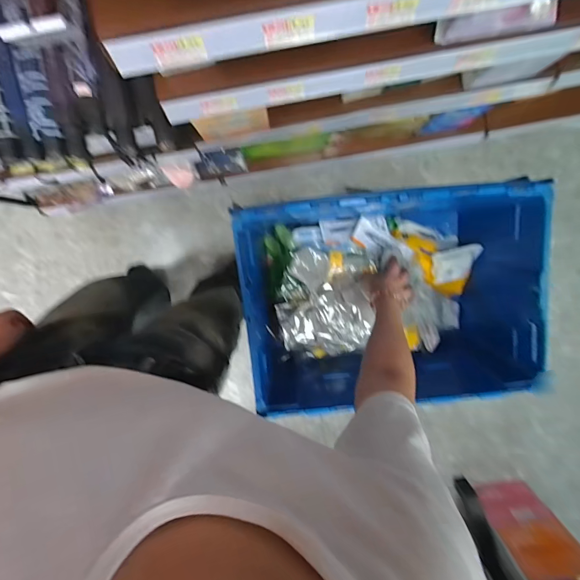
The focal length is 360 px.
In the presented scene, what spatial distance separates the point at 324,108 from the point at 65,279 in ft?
3.749

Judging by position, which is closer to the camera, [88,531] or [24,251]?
[88,531]

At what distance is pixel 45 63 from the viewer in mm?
648

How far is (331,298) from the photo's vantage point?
746mm

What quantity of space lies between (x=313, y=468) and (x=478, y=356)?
0.733 meters

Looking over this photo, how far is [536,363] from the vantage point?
75.0 cm

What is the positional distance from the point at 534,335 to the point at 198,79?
32.04 inches

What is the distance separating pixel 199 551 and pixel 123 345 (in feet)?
1.225

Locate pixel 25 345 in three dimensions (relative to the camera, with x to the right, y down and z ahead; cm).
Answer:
(-38.4, 8.1, 51.6)

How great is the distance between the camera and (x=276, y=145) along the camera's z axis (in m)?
1.021

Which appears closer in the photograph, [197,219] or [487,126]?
[487,126]

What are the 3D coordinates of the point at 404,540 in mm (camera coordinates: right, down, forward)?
(72, 158, 224)

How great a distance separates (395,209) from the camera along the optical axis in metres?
0.887

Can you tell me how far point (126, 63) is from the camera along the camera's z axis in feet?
1.473

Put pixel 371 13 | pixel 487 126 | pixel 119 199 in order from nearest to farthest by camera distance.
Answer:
1. pixel 371 13
2. pixel 487 126
3. pixel 119 199

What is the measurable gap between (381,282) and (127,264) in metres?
1.041

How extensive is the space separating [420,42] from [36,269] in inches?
57.18

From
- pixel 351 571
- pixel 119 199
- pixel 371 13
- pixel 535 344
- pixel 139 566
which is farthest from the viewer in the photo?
pixel 119 199

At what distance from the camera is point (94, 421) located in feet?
0.926

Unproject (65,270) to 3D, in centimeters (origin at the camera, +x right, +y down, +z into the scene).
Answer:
(-85.8, -7.4, 135.8)

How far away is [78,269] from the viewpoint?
135.2 cm

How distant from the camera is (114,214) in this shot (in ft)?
4.273

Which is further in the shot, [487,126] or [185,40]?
[487,126]
